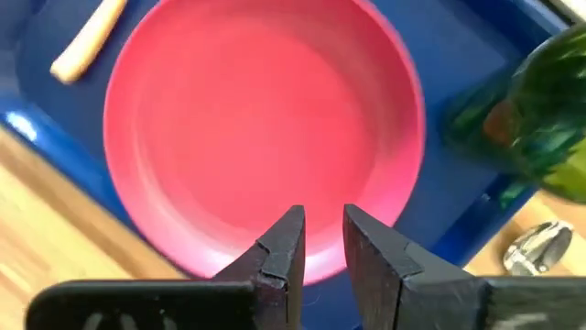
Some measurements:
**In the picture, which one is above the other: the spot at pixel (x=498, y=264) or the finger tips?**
The finger tips appear above the spot at pixel (x=498, y=264) in the picture.

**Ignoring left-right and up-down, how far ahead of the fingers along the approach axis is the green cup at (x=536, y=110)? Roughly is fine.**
Roughly 5 centimeters ahead of the tips.

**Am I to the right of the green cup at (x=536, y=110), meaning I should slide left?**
Nope.

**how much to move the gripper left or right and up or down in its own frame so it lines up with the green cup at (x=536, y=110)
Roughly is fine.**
Go 11 centimeters to the right and 3 centimeters up.

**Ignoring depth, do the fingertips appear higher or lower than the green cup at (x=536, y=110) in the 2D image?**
The fingertips are lower in the 2D image.

